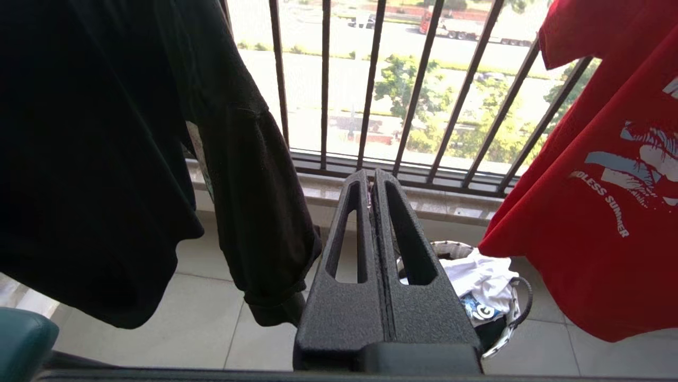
Question: Given 39 in, is the surface at (x=572, y=133) nearer the camera than that? Yes or no?
Answer: yes

Question: How far apart, point to point, are the surface at (x=572, y=133) and the surface at (x=562, y=291)? Report lengths in inches. Digits only.
Answer: 12.3

Question: Is the surface at (x=640, y=215) more in the foreground than the surface at (x=630, y=53)? Yes or no?
Answer: no

Question: What's the distance to the surface at (x=562, y=291) from the camera position? Report lengths in inches. Digits only.
Answer: 24.4

